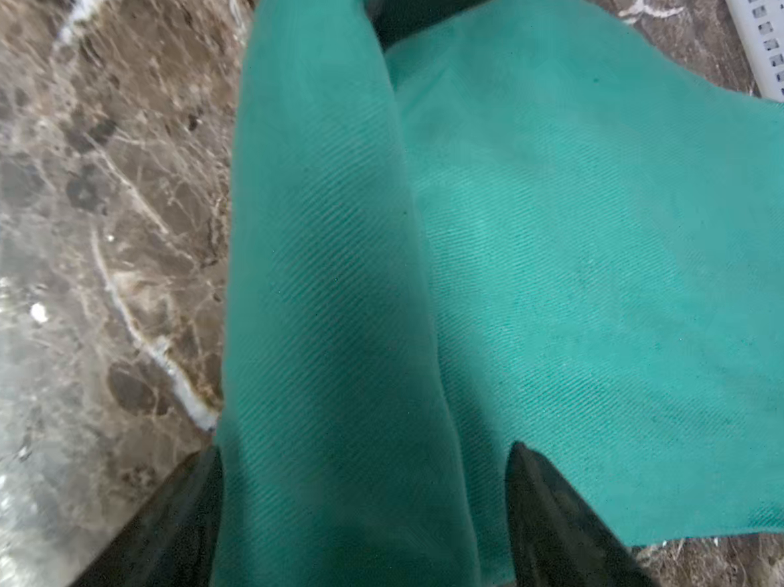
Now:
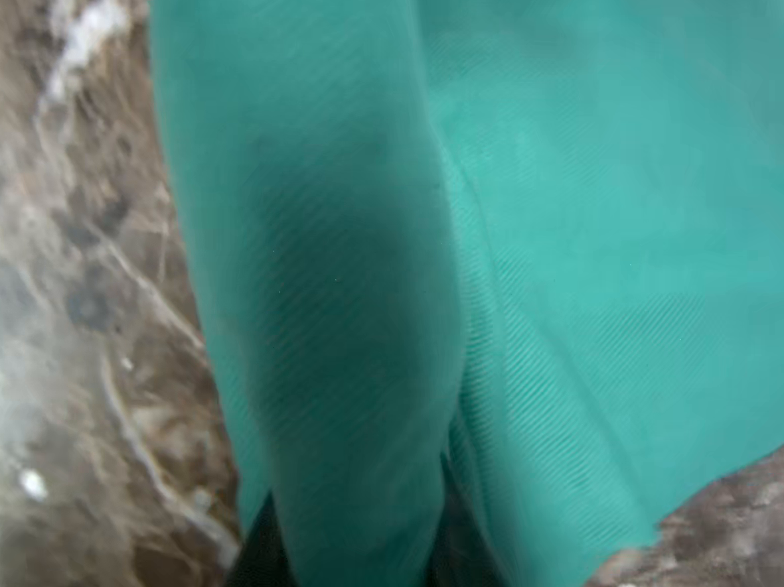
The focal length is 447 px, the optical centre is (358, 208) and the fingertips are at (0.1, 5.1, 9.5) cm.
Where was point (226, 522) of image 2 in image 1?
[180, 364]
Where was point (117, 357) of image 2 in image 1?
[103, 232]
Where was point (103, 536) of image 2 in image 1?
[86, 357]
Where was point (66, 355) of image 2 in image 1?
[65, 226]
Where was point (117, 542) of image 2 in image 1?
[97, 364]
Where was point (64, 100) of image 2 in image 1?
[71, 44]
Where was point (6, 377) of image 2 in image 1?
[22, 235]
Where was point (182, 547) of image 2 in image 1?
[146, 375]
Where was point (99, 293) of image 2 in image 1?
[91, 184]
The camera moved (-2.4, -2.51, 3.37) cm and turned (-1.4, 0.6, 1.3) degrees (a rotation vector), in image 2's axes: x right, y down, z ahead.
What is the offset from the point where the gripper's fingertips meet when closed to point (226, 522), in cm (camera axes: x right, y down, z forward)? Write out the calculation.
Match in image 1: (180, 364)
Lens distortion: small
Without the rotation = (180, 364) rotated by (1.4, -0.6, -1.3) degrees = (180, 356)
Parallax in y = 356 − 522 = -166 px
Pixels from centre = 356 − 208 = 148 px
Depth = (focal length × move down − pixels from centre × move ahead) / parallax = (447 × (-2.51) − 148 × 3.37) / (-166) = (-1121.97 − 498.76) / (-166) = -1620.73 / (-166) = 9.8 cm
Right of the camera ≈ -2.9 cm
Down from the camera ≈ 6.4 cm
From the fingertips = (right, down, depth) − fingertips = (-2.9, 6.4, 9.8) − (0.1, 5.1, 9.5) = (-3.0, 1.3, 0.3) cm
Between the fingers? maybe
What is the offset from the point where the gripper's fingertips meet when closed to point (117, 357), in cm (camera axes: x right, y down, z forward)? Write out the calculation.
Match in image 1: (103, 232)
Lens distortion: small
Without the rotation = (103, 232) rotated by (1.4, -0.6, -1.3) degrees = (98, 227)
Parallax in y = 227 − 357 = -130 px
Pixels from centre = 227 − 208 = 19 px
Depth = (focal length × move down − pixels from centre × move ahead) / parallax = (447 × (-2.51) − 19 × 3.37) / (-130) = (-1121.97 − 64.03) / (-130) = -1186 / (-130) = 9.1 cm
Right of the camera ≈ -4.9 cm
Down from the camera ≈ 2.8 cm
From the fingertips = (right, down, depth) − fingertips = (-4.9, 2.8, 9.1) − (0.1, 5.1, 9.5) = (-5.0, -2.3, -0.4) cm
Between the fingers? no
